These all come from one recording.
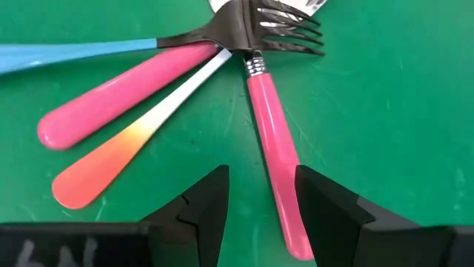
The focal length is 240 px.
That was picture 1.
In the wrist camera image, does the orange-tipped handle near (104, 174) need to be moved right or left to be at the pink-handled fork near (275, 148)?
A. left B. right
B.
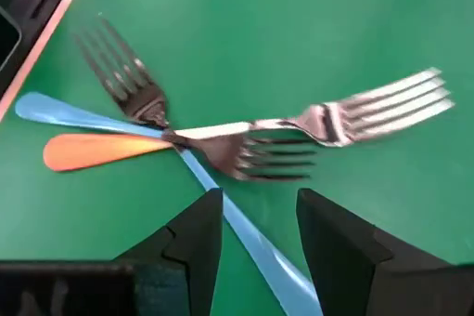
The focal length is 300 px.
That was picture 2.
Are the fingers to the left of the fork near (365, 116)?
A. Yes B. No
A.
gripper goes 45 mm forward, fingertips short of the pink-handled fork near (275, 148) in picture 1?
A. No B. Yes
A.
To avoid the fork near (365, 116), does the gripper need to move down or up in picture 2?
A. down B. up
A.
